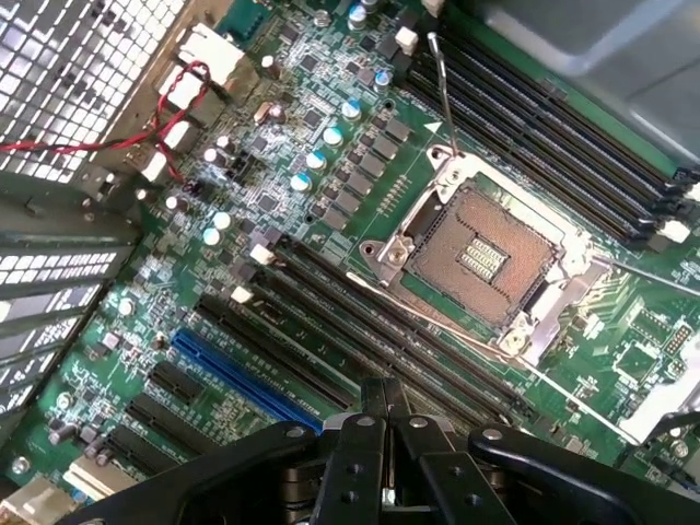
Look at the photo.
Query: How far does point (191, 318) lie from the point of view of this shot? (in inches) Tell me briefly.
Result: I'd say 8.5 inches.
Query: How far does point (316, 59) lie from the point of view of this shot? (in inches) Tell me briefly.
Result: I'd say 8.1 inches.
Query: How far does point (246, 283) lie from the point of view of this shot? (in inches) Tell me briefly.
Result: I'd say 8.2 inches.
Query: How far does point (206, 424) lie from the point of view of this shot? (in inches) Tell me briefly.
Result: I'd say 8.6 inches.
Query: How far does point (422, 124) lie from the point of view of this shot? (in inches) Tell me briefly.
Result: I'd say 8.1 inches.
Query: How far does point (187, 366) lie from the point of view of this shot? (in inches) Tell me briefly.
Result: I'd say 8.5 inches.
